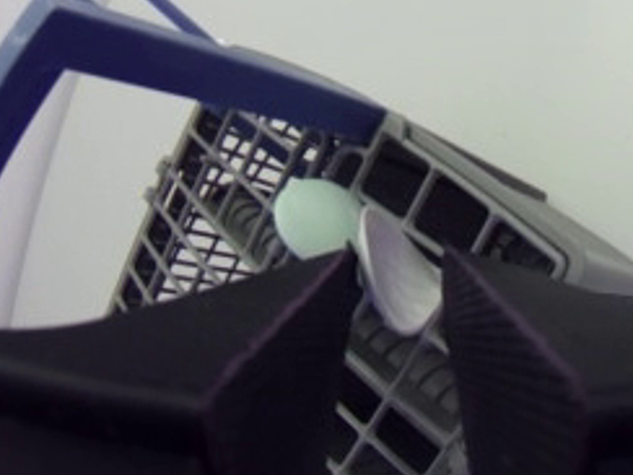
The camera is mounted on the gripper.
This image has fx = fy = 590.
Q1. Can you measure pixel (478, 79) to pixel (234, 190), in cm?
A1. Approximately 14.2 cm.

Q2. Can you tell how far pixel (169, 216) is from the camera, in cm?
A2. Approximately 20.7 cm.

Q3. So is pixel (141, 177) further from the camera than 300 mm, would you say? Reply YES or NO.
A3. YES.

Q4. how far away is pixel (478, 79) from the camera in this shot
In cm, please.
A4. Approximately 26.5 cm.

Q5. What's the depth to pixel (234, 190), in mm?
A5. Approximately 189 mm.

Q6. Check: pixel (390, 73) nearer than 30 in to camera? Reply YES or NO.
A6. YES.

